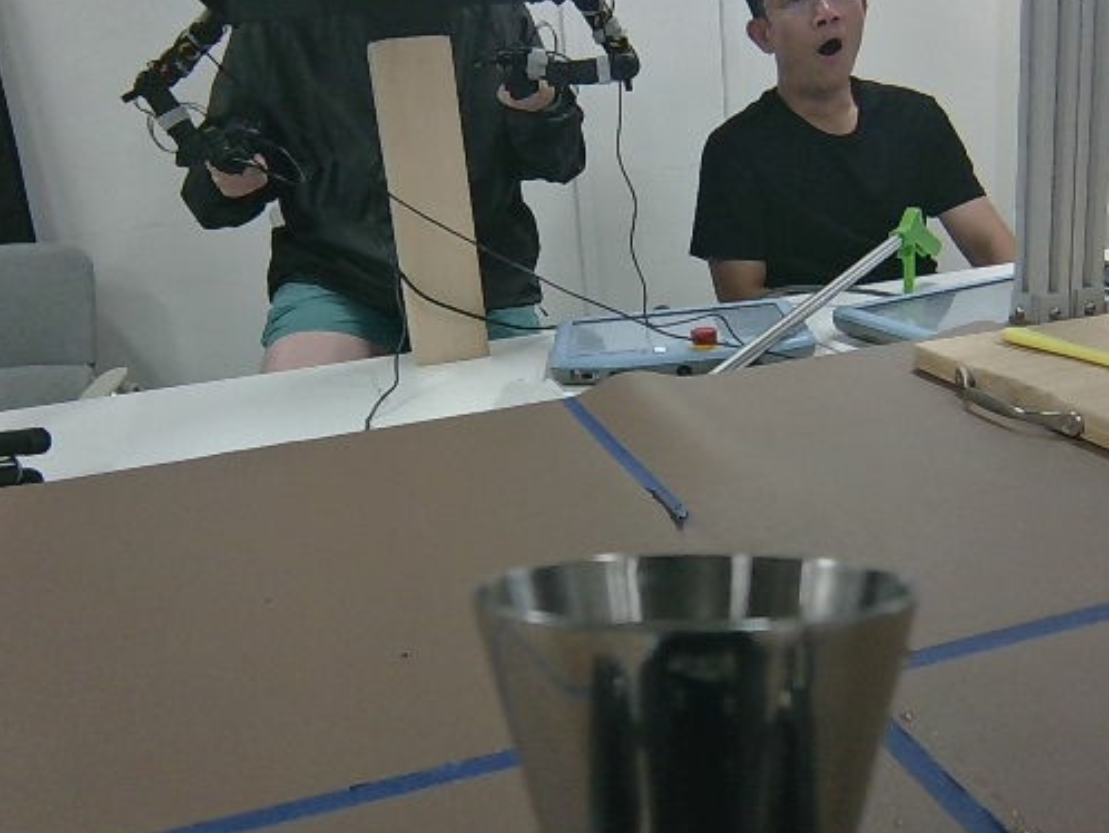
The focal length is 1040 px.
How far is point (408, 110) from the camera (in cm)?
123.9
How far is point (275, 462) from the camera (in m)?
0.658
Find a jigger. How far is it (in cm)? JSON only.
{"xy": [651, 713], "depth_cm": 18.9}
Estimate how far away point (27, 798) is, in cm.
34.2
